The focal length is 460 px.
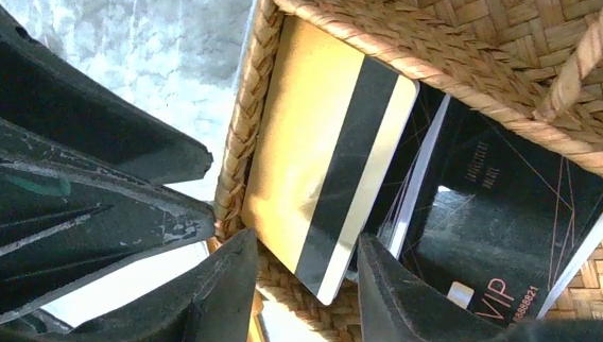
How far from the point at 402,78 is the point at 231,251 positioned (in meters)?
0.064

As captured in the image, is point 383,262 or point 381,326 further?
point 383,262

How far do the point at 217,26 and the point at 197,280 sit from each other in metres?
0.153

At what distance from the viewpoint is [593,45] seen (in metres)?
0.088

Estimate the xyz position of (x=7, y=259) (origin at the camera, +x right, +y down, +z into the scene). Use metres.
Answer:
(-0.090, 0.027, 0.145)

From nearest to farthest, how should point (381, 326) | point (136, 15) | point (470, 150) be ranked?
point (381, 326) → point (470, 150) → point (136, 15)

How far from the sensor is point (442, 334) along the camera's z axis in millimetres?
68

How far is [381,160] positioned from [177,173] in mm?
95

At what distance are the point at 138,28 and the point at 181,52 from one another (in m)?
0.032

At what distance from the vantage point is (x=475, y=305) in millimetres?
173

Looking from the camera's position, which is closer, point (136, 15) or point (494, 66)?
point (494, 66)

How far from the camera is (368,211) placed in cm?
14.1

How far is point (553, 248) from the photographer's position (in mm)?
150

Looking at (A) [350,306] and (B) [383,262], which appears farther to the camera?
(A) [350,306]

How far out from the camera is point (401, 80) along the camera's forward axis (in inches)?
4.84

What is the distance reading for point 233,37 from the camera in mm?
217

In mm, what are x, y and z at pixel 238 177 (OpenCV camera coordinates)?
(-23, 3, 168)

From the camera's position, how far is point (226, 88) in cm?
23.1

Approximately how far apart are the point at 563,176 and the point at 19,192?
0.163m

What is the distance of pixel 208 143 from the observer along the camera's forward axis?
0.252 metres

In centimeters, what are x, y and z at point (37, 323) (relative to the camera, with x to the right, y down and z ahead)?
(-26.9, 15.6, 47.6)

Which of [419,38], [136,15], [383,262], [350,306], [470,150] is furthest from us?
[136,15]

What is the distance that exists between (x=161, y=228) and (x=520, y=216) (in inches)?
4.77
